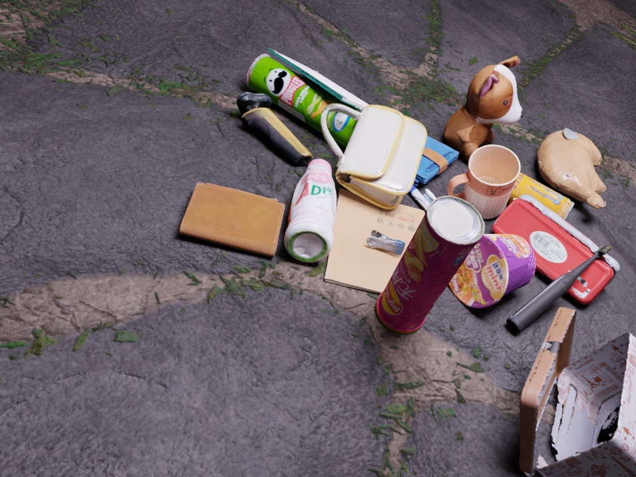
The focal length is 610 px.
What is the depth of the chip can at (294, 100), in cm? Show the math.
Edge pixels: (249, 66), (353, 129)
Physical size across the view ≈ 21.8 cm
Apparent size = √((353 − 249)² + (129 − 66)²) = 122 px
Depth = focal length × physical size ÷ apparent size = 610 × 21.8 ÷ 122 = 109.0 cm
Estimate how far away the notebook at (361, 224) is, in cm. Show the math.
Edge pixels: (399, 204), (377, 294)
Physical size across the view ≈ 14.1 cm
Apparent size = √((399 − 377)² + (294 − 204)²) = 93 px
Depth = focal length × physical size ÷ apparent size = 610 × 14.1 ÷ 93 = 92.5 cm
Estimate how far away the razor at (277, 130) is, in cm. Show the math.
Edge pixels: (243, 92), (297, 166)
Physical size across the view ≈ 15.3 cm
Apparent size = √((297 − 243)² + (166 − 92)²) = 92 px
Depth = focal length × physical size ÷ apparent size = 610 × 15.3 ÷ 92 = 101.4 cm
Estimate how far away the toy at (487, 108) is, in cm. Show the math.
Edge pixels: (519, 62), (443, 138)
Physical size across the view ≈ 20.2 cm
Apparent size = √((519 − 443)² + (138 − 62)²) = 107 px
Depth = focal length × physical size ÷ apparent size = 610 × 20.2 ÷ 107 = 115.2 cm
